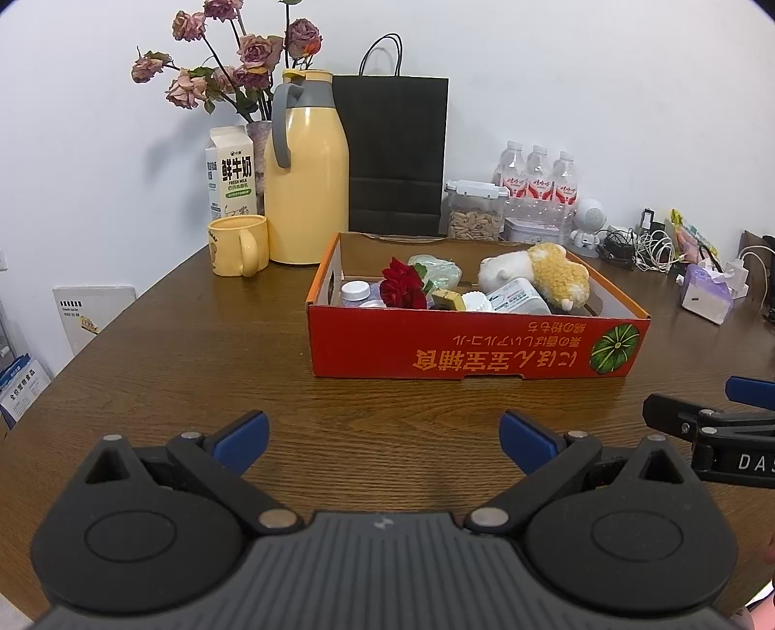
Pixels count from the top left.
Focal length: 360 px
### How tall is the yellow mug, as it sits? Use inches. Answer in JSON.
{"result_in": 3.0}

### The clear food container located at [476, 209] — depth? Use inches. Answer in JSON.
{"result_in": 24.6}

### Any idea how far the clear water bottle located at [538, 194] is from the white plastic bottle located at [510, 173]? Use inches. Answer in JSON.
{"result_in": 2.9}

